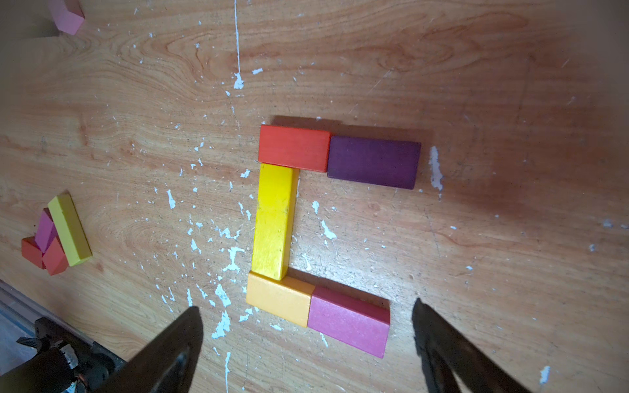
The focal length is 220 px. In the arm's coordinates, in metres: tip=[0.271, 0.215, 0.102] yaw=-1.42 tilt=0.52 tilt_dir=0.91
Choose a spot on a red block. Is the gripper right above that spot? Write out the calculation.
Red block: at (293, 148)
Where the gripper would land: (349, 248)
Error right in the picture ~ -0.042 m
Error up in the picture ~ 0.075 m
Picture right, in the arm's axes = (cos(yaw), sin(yaw)) = (cos(-1.42), sin(-1.42)) = (0.150, -0.989)
Picture up, in the arm's axes = (-sin(yaw), cos(yaw)) = (0.989, 0.150)
Move = error right * picture right + error up * picture up = -0.042 * (0.150, -0.989) + 0.075 * (0.989, 0.150) = (0.068, 0.053) m
Target = tip + move = (0.271, 0.215) + (0.068, 0.053) = (0.339, 0.268) m
Distance to move = sqrt(0.068**2 + 0.053**2) = 0.086 m
Lined up (within 0.02 m)? 0.086 >= 0.02, so no
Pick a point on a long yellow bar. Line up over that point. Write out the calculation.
Long yellow bar: at (278, 177)
Where the gripper would land: (349, 248)
Error right in the picture ~ -0.056 m
Error up in the picture ~ 0.053 m
Picture right, in the arm's axes = (cos(yaw), sin(yaw)) = (cos(-1.42), sin(-1.42)) = (0.150, -0.989)
Picture up, in the arm's axes = (-sin(yaw), cos(yaw)) = (0.989, 0.150)
Move = error right * picture right + error up * picture up = -0.056 * (0.150, -0.989) + 0.053 * (0.989, 0.150) = (0.044, 0.063) m
Target = tip + move = (0.271, 0.215) + (0.044, 0.063) = (0.315, 0.278) m
Distance to move = sqrt(0.044**2 + 0.063**2) = 0.077 m
Lined up already (within 0.02 m)? 0.077 >= 0.02, so no
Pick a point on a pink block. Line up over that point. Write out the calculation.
Pink block: at (344, 317)
Where the gripper would land: (349, 248)
Error right in the picture ~ 0.000 m
Error up in the picture ~ -0.046 m
Picture right, in the arm's axes = (cos(yaw), sin(yaw)) = (cos(-1.42), sin(-1.42)) = (0.150, -0.989)
Picture up, in the arm's axes = (-sin(yaw), cos(yaw)) = (0.989, 0.150)
Move = error right * picture right + error up * picture up = 0.000 * (0.150, -0.989) + (-0.046) * (0.989, 0.150) = (-0.045, -0.007) m
Target = tip + move = (0.271, 0.215) + (-0.045, -0.007) = (0.226, 0.208) m
Distance to move = sqrt((-0.045)**2 + (-0.007)**2) = 0.046 m
Lined up already (within 0.02 m)? 0.046 >= 0.02, so no
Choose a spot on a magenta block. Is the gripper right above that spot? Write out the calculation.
Magenta block: at (47, 231)
Where the gripper would land: (349, 248)
Error right in the picture ~ -0.429 m
Error up in the picture ~ -0.028 m, ignoring height (the point only appears above the landing spot because of the viewpoint)
Picture right, in the arm's axes = (cos(yaw), sin(yaw)) = (cos(-1.42), sin(-1.42)) = (0.150, -0.989)
Picture up, in the arm's axes = (-sin(yaw), cos(yaw)) = (0.989, 0.150)
Move = error right * picture right + error up * picture up = -0.429 * (0.150, -0.989) + (-0.028) * (0.989, 0.150) = (-0.092, 0.420) m
Target = tip + move = (0.271, 0.215) + (-0.092, 0.420) = (0.179, 0.635) m
Distance to move = sqrt((-0.092)**2 + 0.420**2) = 0.430 m
Lined up (within 0.02 m)? 0.430 >= 0.02, so no
